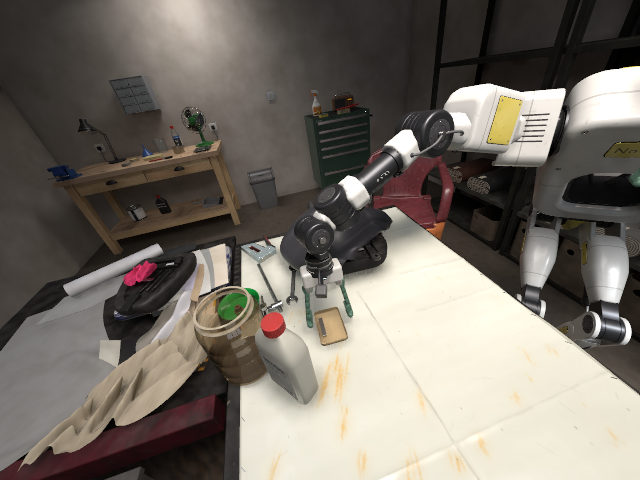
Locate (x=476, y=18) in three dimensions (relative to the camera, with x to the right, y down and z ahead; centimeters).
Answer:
(135.6, -191.8, 212.0)

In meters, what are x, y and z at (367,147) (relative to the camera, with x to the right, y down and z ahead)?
(0.582, -1.133, 2.998)

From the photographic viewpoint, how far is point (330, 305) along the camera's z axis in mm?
758

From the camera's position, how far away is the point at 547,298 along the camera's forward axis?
1.542 metres

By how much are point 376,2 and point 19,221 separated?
4110mm

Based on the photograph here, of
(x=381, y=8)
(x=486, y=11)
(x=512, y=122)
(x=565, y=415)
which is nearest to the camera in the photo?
(x=565, y=415)

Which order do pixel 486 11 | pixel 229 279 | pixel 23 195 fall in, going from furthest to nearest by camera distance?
1. pixel 23 195
2. pixel 486 11
3. pixel 229 279

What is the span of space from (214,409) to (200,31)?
3.259m

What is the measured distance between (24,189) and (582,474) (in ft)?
12.306

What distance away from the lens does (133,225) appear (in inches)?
109.46

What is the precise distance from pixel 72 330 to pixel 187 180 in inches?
104.92

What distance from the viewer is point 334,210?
1.710 feet

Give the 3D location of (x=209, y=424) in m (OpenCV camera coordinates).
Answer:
(-0.249, 0.415, 0.551)

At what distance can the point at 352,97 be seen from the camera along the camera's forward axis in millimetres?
2956

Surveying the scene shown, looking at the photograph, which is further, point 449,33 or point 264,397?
point 449,33

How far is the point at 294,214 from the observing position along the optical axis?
2.999 meters

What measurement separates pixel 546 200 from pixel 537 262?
252 millimetres

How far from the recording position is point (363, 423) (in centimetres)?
49.3

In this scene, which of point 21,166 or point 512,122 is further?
point 21,166

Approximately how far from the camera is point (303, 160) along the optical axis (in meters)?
3.367

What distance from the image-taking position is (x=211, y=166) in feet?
8.482

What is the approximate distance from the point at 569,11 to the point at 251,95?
8.707 ft
